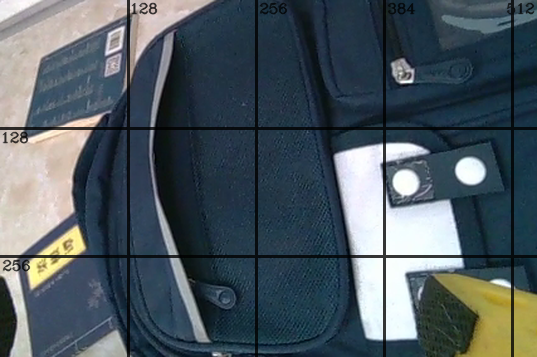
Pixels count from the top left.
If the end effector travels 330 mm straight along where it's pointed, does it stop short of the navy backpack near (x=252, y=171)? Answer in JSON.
{"answer": false}
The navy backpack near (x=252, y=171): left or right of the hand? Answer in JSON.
{"answer": "right"}
